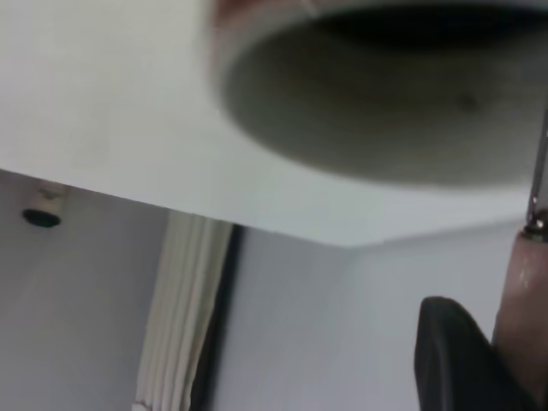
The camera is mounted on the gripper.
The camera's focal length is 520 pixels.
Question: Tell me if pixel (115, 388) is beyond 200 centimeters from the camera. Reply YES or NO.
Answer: NO

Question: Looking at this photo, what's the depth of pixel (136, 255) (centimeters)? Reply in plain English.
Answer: The estimated depth of pixel (136, 255) from the camera is 116.2 centimeters.

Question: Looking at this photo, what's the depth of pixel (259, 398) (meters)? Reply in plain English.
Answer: Pixel (259, 398) lies at roughly 0.847 meters from the camera.

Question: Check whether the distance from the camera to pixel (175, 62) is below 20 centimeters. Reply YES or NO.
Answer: NO

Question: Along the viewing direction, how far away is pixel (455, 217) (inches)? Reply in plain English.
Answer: In camera coordinates, pixel (455, 217) has a depth of 21.4 inches.

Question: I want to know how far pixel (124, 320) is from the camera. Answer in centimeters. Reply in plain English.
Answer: Pixel (124, 320) lies at roughly 114.9 centimeters from the camera.

